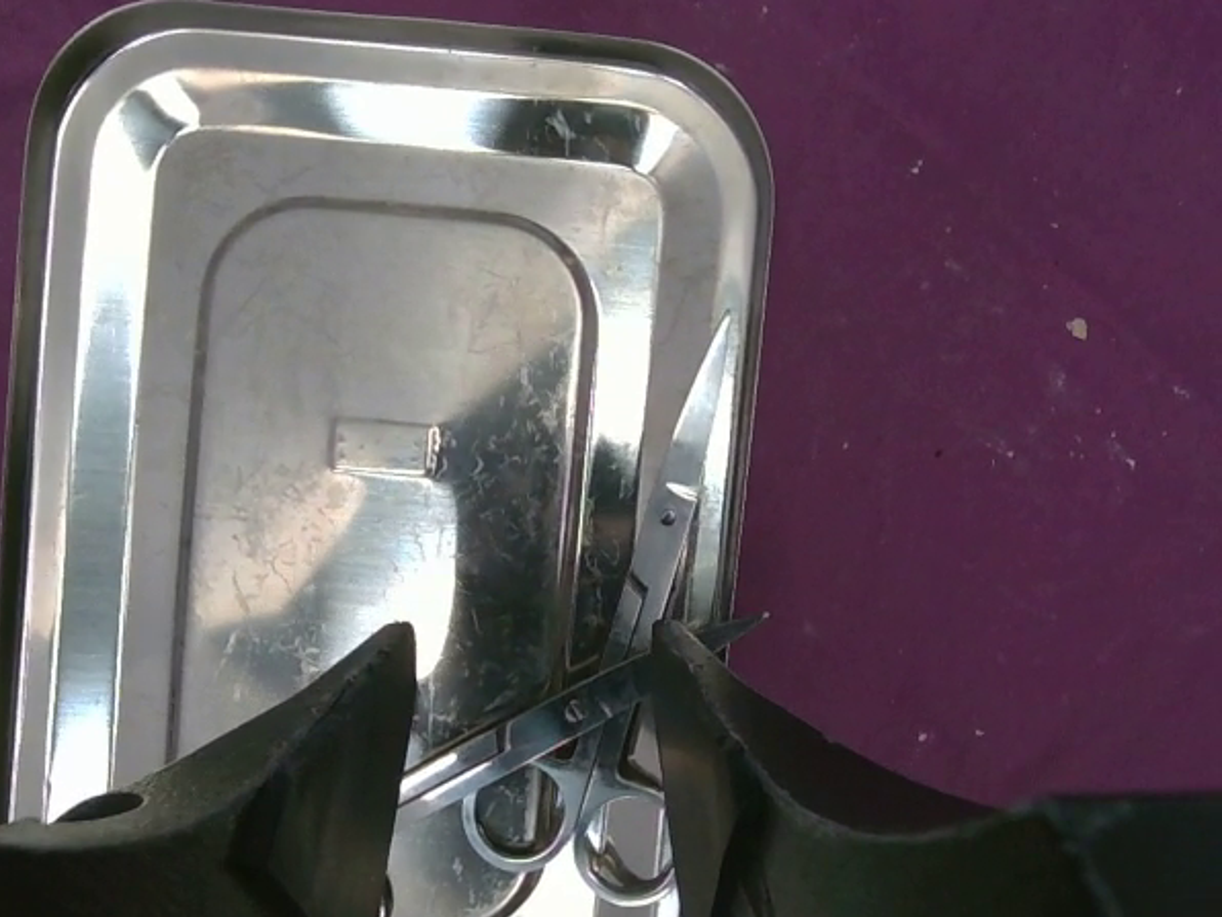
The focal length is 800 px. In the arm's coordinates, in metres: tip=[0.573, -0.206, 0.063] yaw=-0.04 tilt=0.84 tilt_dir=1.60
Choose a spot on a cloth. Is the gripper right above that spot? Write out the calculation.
Cloth: pixel (983, 538)
Going straight down, the gripper lands at: (554, 603)
Offset right in the picture ≈ 0.098 m
Offset up in the picture ≈ 0.016 m
Picture right, in the arm's axes = (cos(yaw), sin(yaw)) = (cos(-0.04), sin(-0.04)) = (0.999, -0.040)
Picture up, in the arm's axes = (-sin(yaw), cos(yaw)) = (0.040, 0.999)
Move = offset right * picture right + offset up * picture up = 0.098 * (0.999, -0.040) + 0.016 * (0.040, 0.999) = (0.099, 0.012) m
Goal = tip + move = (0.573, -0.206) + (0.099, 0.012) = (0.672, -0.194) m
Distance to move = sqrt(0.099^2 + 0.012^2) = 0.100 m
Lined up (within 0.02 m)? 0.100 >= 0.02, so no
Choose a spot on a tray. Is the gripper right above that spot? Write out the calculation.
Tray: pixel (363, 275)
Going straight down, the gripper lands at: (554, 603)
Offset right in the picture ≈ -0.044 m
Offset up in the picture ≈ 0.075 m
Picture right, in the arm's axes = (cos(yaw), sin(yaw)) = (cos(-0.04), sin(-0.04)) = (0.999, -0.040)
Picture up, in the arm's axes = (-sin(yaw), cos(yaw)) = (0.040, 0.999)
Move = offset right * picture right + offset up * picture up = -0.044 * (0.999, -0.040) + 0.075 * (0.040, 0.999) = (-0.041, 0.077) m
Goal = tip + move = (0.573, -0.206) + (-0.041, 0.077) = (0.532, -0.129) m
Distance to move = sqrt((-0.041)^2 + 0.077^2) = 0.087 m
Lined up (within 0.02 m)? 0.087 >= 0.02, so no
